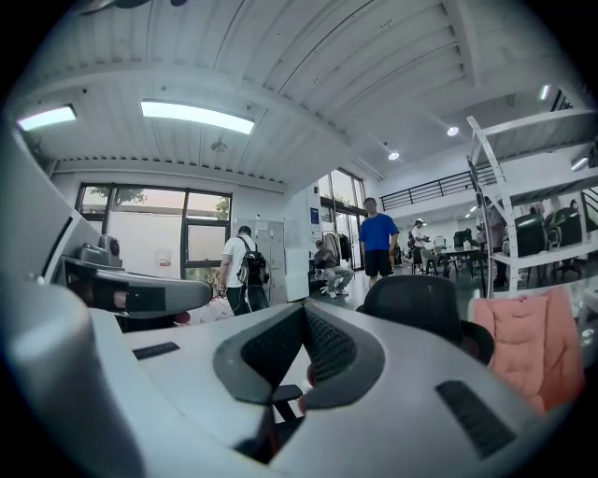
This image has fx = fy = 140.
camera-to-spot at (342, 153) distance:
6.6 ft
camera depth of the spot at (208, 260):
8.4 ft
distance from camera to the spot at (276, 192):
11.0 ft
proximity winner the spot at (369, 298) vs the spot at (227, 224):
The spot at (369, 298)
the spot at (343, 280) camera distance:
9.1 ft
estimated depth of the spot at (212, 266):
8.4 ft
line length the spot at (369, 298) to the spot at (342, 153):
7.2 ft
